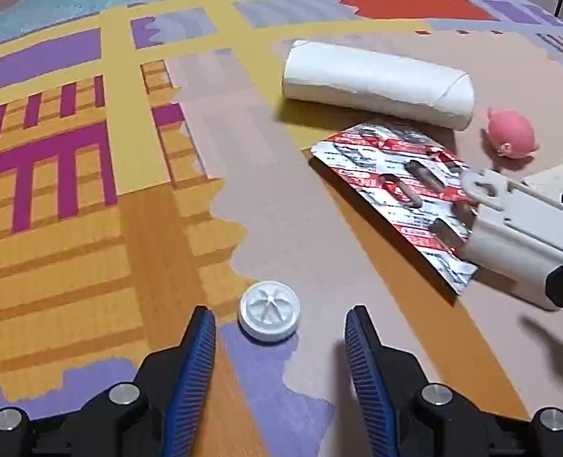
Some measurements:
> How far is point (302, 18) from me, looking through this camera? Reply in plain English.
Point (302, 18) appears at a camera distance of 29.2 cm.
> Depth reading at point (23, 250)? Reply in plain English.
Point (23, 250) has a depth from the camera of 14.6 cm.
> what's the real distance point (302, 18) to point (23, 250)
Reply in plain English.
As the crow flies, point (302, 18) to point (23, 250) is 26.3 cm.
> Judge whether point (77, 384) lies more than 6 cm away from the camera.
Yes.
